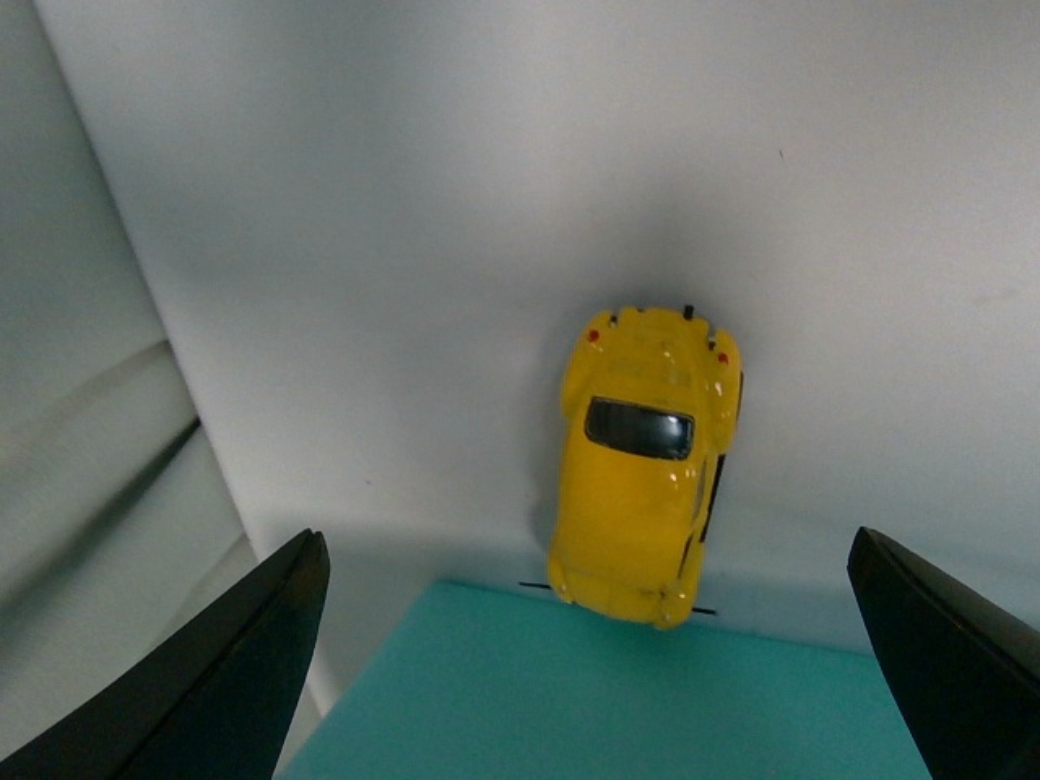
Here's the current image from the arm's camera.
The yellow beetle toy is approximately 4cm in width.
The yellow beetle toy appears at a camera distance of 15cm.
